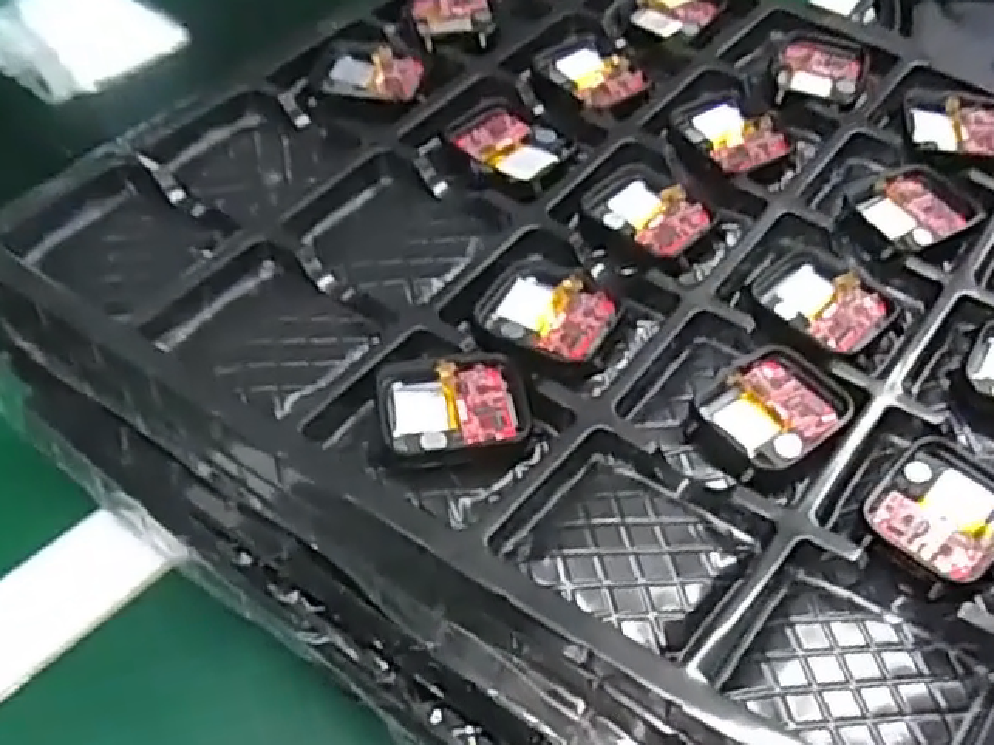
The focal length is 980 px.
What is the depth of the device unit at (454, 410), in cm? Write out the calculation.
Edge pixels: (378, 409), (529, 409)
Real size ≈ 4.4 cm
Apparent size = 529 − 378 = 151 px
Depth = focal length × real size ÷ apparent size = 980 × 4.4 ÷ 151 = 28.6 cm
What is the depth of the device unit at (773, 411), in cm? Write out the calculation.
Edge pixels: (732, 368), (815, 451)
Real size ≈ 3.5 cm
Apparent size = √((815 − 732)² + (451 − 368)²) = 117 px
Depth = focal length × real size ÷ apparent size = 980 × 3.5 ÷ 117 = 29.3 cm
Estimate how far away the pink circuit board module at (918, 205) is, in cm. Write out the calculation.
Edge pixels: (881, 177), (955, 237)
Real size ≈ 3.4 cm
Apparent size = √((955 − 881)² + (237 − 177)²) = 95 px
Depth = focal length × real size ÷ apparent size = 980 × 3.4 ÷ 95 = 35.1 cm
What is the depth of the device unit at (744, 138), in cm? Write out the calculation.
Edge pixels: (685, 137), (790, 137)
Real size ≈ 4.0 cm
Apparent size = 790 − 685 = 105 px
Depth = focal length × real size ÷ apparent size = 980 × 4.0 ÷ 105 = 37.3 cm
